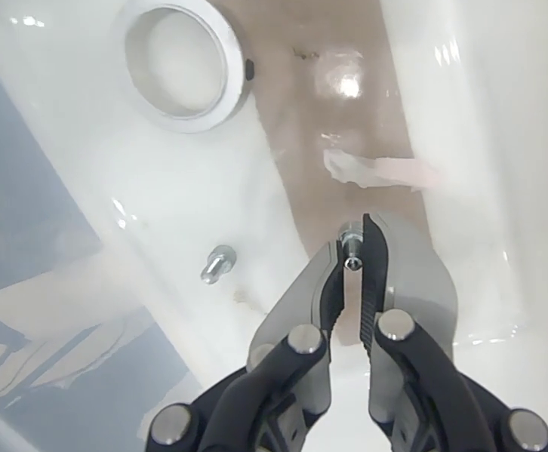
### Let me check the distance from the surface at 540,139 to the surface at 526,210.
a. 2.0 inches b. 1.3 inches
b.

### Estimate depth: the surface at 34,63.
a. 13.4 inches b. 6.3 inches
b.

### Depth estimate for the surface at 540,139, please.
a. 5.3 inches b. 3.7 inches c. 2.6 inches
a.

